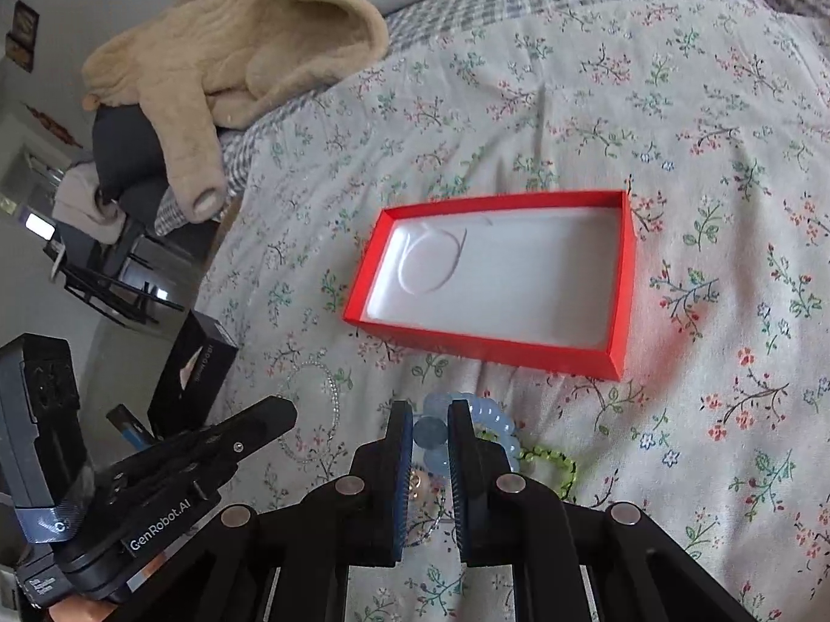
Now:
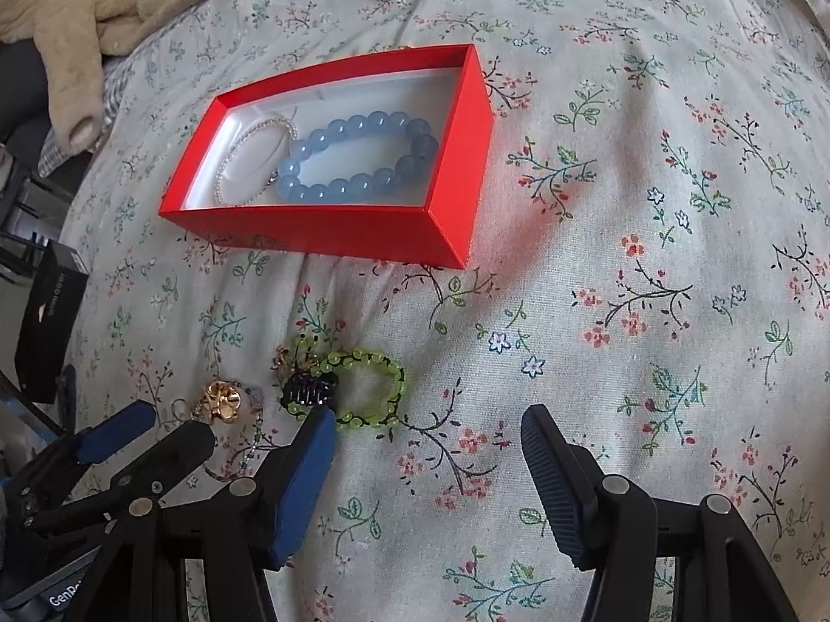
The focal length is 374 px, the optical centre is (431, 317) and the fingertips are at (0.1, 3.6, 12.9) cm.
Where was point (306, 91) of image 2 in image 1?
[475, 216]
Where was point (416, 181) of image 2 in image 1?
[590, 319]
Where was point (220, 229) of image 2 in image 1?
[406, 339]
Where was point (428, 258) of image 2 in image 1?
[592, 373]
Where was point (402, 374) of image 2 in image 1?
[574, 467]
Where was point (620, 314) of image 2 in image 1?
[734, 412]
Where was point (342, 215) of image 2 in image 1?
[534, 349]
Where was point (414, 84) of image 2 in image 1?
[575, 221]
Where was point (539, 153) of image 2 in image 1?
[674, 276]
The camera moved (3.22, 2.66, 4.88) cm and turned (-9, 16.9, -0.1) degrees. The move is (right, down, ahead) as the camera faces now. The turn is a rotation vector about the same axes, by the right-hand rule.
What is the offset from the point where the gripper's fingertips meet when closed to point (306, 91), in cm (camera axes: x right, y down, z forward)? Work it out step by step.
Same point in image 1: (475, 216)
Lens distortion: too large to triangulate
Estimated depth ≈ 17.9 cm
Right of the camera ≈ -7.2 cm
Down from the camera ≈ -13.1 cm
From the fingertips = (right, down, depth) − fingertips = (-7.2, -13.1, 17.9) − (0.1, 3.6, 12.9) = (-7.3, -16.7, 5.0) cm
Between the fingers? no
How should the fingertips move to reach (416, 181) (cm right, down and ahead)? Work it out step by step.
Same point in image 1: (590, 319)
Lens distortion: too large to triangulate
Estimated depth ≈ 14.2 cm
Right of the camera ≈ -0.6 cm
Down from the camera ≈ -5.4 cm
From the fingertips = (right, down, depth) − fingertips = (-0.6, -5.4, 14.2) − (0.1, 3.6, 12.9) = (-0.7, -9.0, 1.3) cm
Between the fingers? no
